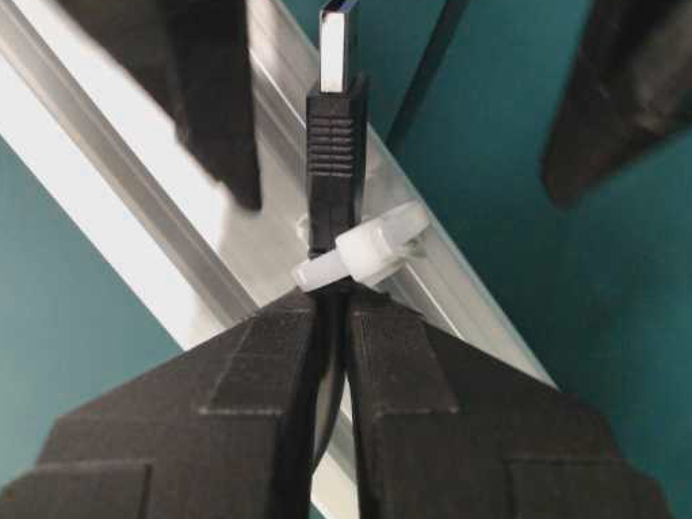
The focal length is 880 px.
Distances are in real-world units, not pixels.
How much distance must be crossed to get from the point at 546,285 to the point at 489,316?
0.131 feet

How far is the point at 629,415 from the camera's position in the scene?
0.24 meters

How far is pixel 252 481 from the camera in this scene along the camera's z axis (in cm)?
7.1

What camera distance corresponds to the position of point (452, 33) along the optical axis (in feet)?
0.69

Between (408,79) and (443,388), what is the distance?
0.13 metres

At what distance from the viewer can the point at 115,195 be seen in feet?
0.64

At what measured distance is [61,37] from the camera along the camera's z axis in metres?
0.19

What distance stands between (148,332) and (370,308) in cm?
10.3

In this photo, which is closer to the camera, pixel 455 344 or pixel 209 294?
pixel 455 344

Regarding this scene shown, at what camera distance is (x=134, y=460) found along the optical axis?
2.91 inches

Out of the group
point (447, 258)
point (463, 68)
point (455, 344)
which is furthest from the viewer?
point (463, 68)

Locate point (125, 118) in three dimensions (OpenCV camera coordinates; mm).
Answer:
(-48, -30, 191)

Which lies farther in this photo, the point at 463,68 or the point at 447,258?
the point at 463,68

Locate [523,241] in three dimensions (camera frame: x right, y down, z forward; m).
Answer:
(0.045, -0.004, 0.224)

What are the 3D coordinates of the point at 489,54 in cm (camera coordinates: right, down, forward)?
(3.4, -4.9, 21.3)

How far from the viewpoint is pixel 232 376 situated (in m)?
0.10

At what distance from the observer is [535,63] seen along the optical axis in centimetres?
21.4

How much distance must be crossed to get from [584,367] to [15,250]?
148 mm

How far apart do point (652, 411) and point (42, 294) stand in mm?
162

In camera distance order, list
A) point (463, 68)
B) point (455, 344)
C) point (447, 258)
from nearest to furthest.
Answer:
point (455, 344)
point (447, 258)
point (463, 68)

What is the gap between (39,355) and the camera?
223 millimetres

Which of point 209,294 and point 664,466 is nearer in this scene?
point 209,294

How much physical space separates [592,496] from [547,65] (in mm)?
160
